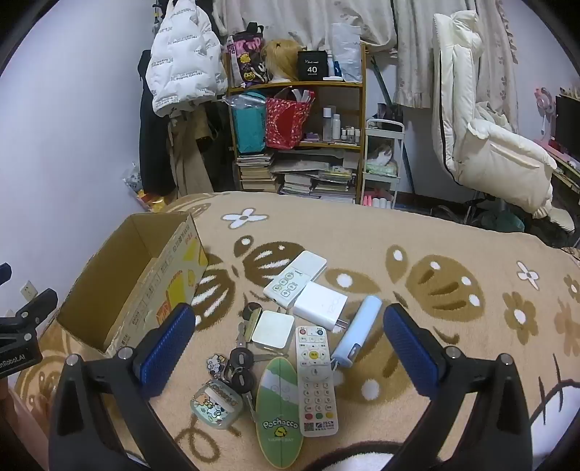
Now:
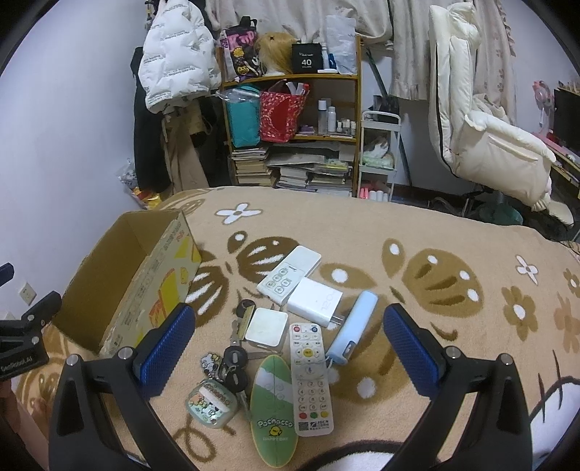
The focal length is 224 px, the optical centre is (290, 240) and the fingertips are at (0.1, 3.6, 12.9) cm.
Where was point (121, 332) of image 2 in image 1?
[129, 332]
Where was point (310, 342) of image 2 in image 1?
[315, 344]
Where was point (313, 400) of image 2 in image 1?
[319, 401]
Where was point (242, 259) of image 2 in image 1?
[248, 263]
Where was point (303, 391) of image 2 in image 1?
[309, 392]
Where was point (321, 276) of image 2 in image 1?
[326, 280]
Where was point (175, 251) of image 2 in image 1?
[183, 254]
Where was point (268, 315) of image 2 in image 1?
[275, 317]
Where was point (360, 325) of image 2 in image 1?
[365, 329]
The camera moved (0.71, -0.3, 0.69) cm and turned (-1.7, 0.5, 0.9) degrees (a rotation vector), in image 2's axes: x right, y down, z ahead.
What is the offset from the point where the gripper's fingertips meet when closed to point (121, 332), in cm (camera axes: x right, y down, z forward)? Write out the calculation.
In image 1: (129, 332)
Lens distortion: too large to triangulate
Depth by eye ≈ 17.0 cm
Right of the camera ≈ -17.7 cm
Down from the camera ≈ 9.7 cm
Offset = (right, down, depth) − fingertips = (-17.7, 9.7, 17.0) − (0.1, 3.6, 12.9) = (-17.8, 6.1, 4.1) cm
Would the fingertips close on that exact spot? no
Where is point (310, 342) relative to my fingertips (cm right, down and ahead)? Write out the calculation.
In image 1: (315, 344)
Lens distortion: small
Without the rotation = (315, 344) rotated by (1.7, -0.5, -0.9) degrees = (314, 336)
Parallax in y = 336 − 342 = -6 px, too small to triangulate
Depth by eye ≈ 25.5 cm
Right of the camera ≈ 2.4 cm
Down from the camera ≈ 12.6 cm
Offset = (right, down, depth) − fingertips = (2.4, 12.6, 25.5) − (0.1, 3.6, 12.9) = (2.3, 9.0, 12.6) cm
Would the fingertips close on that exact spot? no
